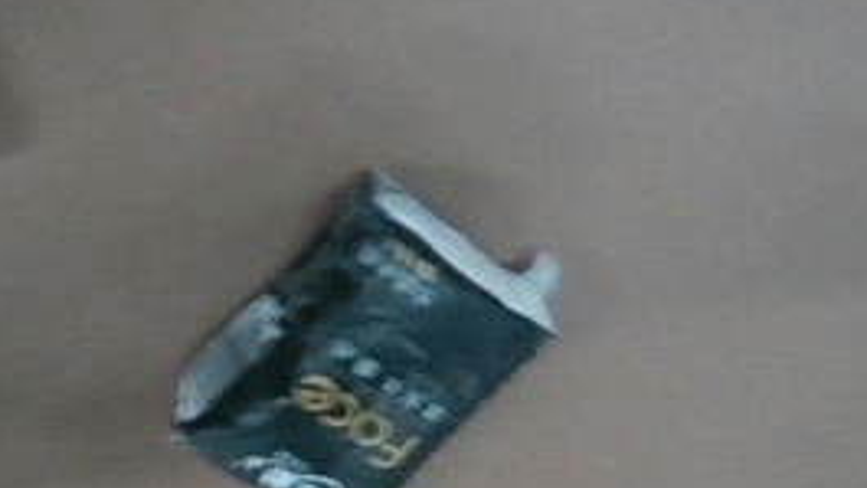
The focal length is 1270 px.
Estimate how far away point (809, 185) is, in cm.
29.4
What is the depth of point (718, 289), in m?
0.304
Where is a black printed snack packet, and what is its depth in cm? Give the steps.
Pixel: (335, 384)
Endpoints: (245, 482), (469, 244)
Apparent size = √((469 − 245)² + (482 − 244)²) = 327 px
Actual size ≈ 7.6 cm
Depth = focal length × actual size ÷ apparent size = 1270 × 7.6 ÷ 327 = 29.5 cm
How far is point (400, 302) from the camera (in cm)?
28.1
